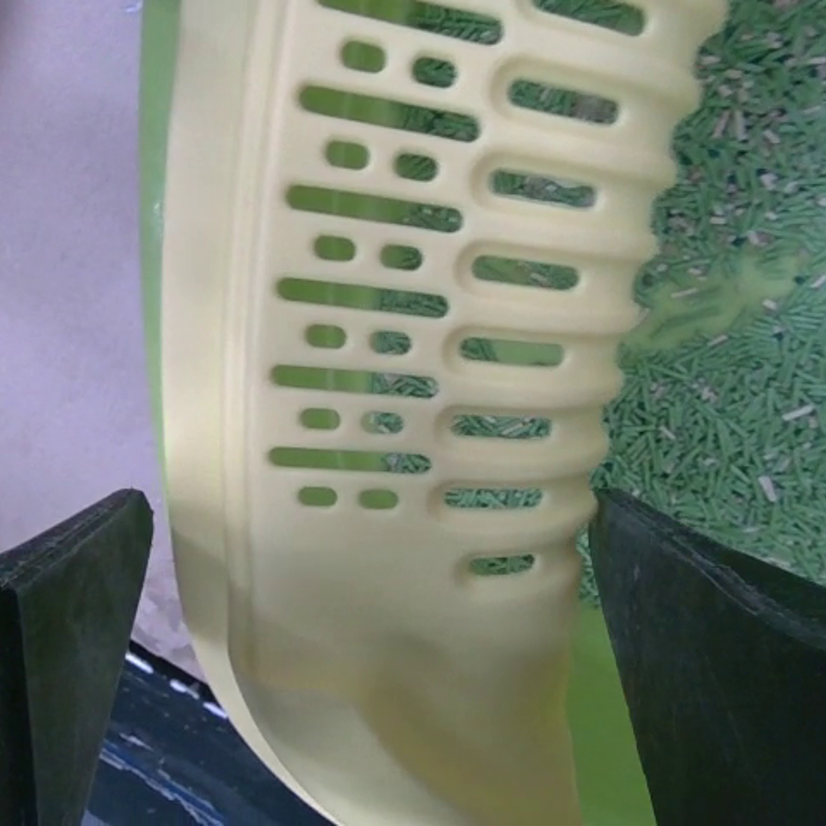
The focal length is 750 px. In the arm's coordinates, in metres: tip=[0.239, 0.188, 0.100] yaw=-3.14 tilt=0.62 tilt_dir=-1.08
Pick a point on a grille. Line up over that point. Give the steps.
Grille: at (406, 293)
Where the gripper would land: (367, 501)
Offset right in the image ≈ 0.013 m
Offset up in the image ≈ 0.046 m
Image right, in the arm's axes = (cos(yaw), sin(yaw)) = (cos(-3.14), sin(-3.14)) = (-1.000, -0.002)
Image up, in the arm's axes = (-sin(yaw), cos(yaw)) = (0.002, -1.000)
Move = offset right · image right + offset up · image up = 0.013 · (-1.000, -0.002) + 0.046 · (0.002, -1.000) = (-0.013, -0.046) m
Goal = tip + move = (0.239, 0.188) + (-0.013, -0.046) = (0.226, 0.142) m
Distance to move = √((-0.013)² + (-0.046)²) = 0.048 m
Lined up before moving (within 0.02 m)? 0.048 ≥ 0.02, so no
